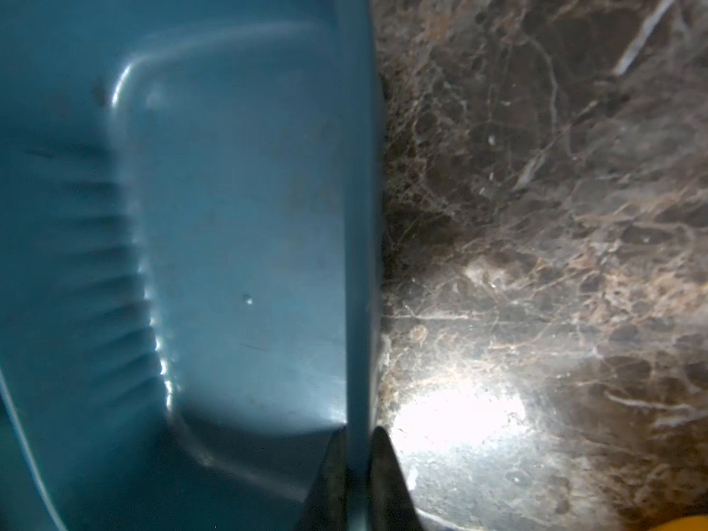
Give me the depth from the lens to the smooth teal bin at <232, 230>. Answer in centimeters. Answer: Roughly 15.4 centimeters from the viewpoint.
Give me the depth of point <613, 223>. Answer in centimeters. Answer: Roughly 10.5 centimeters from the viewpoint.
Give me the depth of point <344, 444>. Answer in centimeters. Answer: Roughly 8.4 centimeters from the viewpoint.
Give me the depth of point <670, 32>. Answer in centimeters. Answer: Roughly 9.0 centimeters from the viewpoint.
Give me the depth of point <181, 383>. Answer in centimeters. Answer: Roughly 19.2 centimeters from the viewpoint.
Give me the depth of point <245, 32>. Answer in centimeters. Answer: Roughly 12.6 centimeters from the viewpoint.
